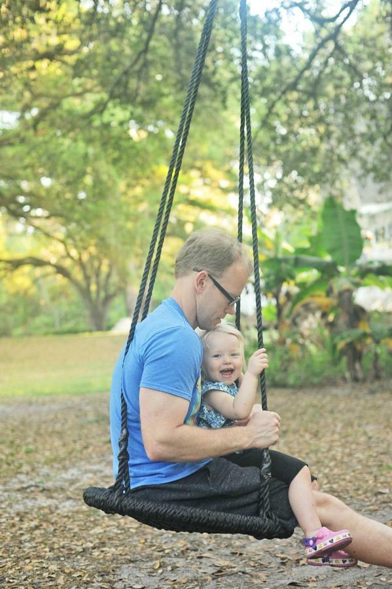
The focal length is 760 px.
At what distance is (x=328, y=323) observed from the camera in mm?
12250

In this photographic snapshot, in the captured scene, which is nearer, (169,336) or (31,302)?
(169,336)

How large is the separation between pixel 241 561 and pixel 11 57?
670 centimetres

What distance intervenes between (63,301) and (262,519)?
45.6 m

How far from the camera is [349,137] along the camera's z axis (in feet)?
37.1

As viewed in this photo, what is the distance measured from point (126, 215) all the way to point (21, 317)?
23.2m

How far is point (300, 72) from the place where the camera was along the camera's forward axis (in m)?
9.27

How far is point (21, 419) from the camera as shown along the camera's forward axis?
36.4 ft

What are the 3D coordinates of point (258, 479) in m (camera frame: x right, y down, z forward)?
(0.22, 0.65, 2.66)

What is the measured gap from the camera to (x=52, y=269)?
4191cm

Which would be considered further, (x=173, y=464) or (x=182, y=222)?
(x=182, y=222)

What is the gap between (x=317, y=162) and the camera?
1167 centimetres

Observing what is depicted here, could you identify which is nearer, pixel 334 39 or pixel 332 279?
pixel 334 39

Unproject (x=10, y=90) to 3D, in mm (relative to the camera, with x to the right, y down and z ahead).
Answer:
(-2799, -3081, 11445)

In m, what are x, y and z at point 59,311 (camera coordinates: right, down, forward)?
(-8.65, 1.06, 48.09)

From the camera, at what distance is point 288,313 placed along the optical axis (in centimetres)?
1204

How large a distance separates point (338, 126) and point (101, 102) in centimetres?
352

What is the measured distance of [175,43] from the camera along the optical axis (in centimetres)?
1008

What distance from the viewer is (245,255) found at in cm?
276

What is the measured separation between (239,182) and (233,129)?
2271cm

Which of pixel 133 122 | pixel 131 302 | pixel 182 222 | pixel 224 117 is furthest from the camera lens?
pixel 131 302

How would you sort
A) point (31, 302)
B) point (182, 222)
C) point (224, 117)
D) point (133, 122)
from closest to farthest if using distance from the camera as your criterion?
point (133, 122)
point (224, 117)
point (182, 222)
point (31, 302)

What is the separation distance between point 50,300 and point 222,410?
44282 millimetres
